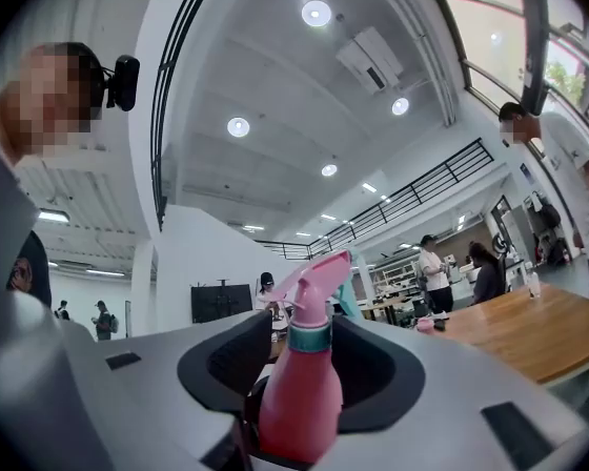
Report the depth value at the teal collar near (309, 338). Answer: Roughly 9.2 cm.
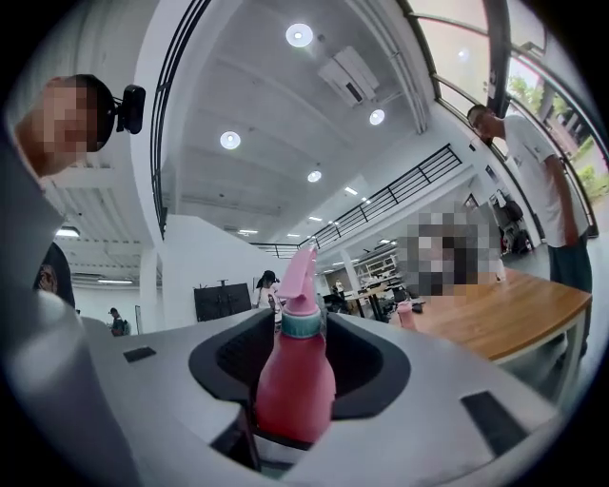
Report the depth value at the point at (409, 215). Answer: Roughly 349.8 cm.
